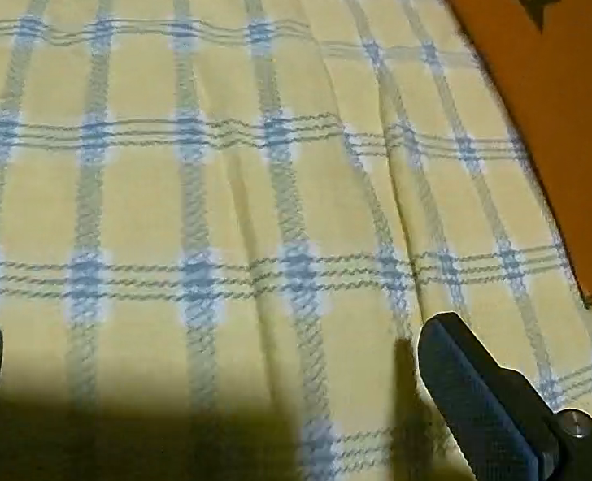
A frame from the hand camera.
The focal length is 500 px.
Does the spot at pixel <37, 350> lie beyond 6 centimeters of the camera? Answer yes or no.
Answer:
yes
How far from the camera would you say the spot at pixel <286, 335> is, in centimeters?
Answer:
12.9 centimeters
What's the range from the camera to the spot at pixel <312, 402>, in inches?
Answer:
4.8 inches
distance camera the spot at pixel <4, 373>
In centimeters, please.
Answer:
10.4 centimeters
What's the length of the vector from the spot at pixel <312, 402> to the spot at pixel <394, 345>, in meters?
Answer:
0.029 meters
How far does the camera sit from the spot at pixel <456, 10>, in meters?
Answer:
0.219 meters
